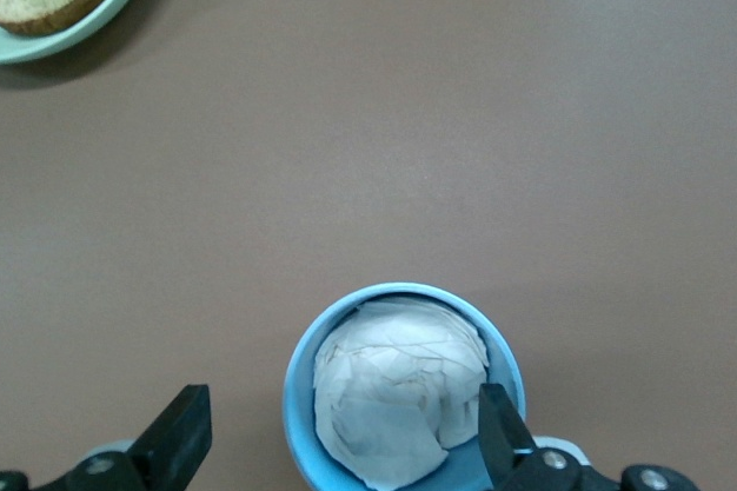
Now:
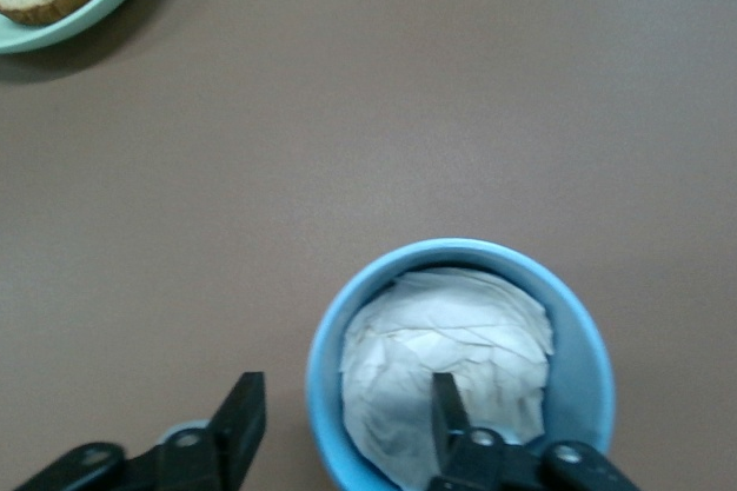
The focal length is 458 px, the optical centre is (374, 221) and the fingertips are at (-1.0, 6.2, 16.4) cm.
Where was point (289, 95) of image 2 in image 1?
[264, 111]
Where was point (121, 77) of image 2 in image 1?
[110, 87]
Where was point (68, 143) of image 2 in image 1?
[61, 147]
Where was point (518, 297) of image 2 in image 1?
[458, 321]
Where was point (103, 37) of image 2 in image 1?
[93, 49]
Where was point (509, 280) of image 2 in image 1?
[450, 307]
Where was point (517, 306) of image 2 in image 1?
[458, 327]
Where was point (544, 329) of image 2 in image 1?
[480, 346]
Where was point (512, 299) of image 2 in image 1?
[454, 322]
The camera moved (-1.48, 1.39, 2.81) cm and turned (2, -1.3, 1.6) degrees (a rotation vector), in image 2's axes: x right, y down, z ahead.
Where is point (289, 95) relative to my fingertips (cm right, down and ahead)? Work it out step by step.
Match in image 1: (264, 111)
Lens distortion: small
Corrected for the turn = (264, 111) rotated by (-2, 1.3, -1.6) degrees = (273, 131)
Shift in y = 131 - 95 = 36 px
Pixels from centre = 131 - 221 = -90 px
Depth = (focal length × move down - pixels from centre × move ahead) / shift = (458 × 1.39 - (-90) × 2.81) / 36 = (636.62 - (-252.9)) / 36 = 889.52 / 36 = 24.7 cm
Right of the camera = (x - centre x) × depth / focal length = (289 - 374) × 24.7 / 458 = -4.6 cm
Down from the camera = (y - centre y) × depth / focal length = (95 - 221) × 24.7 / 458 = -6.8 cm
From the fingertips = (right, down, depth) - fingertips = (-4.6, -6.8, 24.7) - (-1.0, 6.2, 16.4) = (-3.6, -13.0, 8.3) cm
Would closing now pinch that exact spot? no
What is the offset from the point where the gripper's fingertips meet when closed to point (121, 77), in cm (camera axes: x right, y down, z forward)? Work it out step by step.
Match in image 1: (110, 87)
Lens distortion: small
Corrected for the turn = (110, 87) rotated by (-2, 1.3, -1.6) degrees = (123, 113)
Shift in y = 113 - 77 = 36 px
Pixels from centre = 113 - 221 = -108 px
Depth = (focal length × move down - pixels from centre × move ahead) / shift = (458 × 1.39 - (-108) × 2.81) / 36 = (636.62 - (-303.48)) / 36 = 940.1 / 36 = 26.1 cm
Right of the camera ≈ -14.6 cm
Down from the camera ≈ -8.3 cm
From the fingertips = (right, down, depth) - fingertips = (-14.6, -8.3, 26.1) - (-1.0, 6.2, 16.4) = (-13.6, -14.5, 9.7) cm
Would closing now pinch that exact spot? no
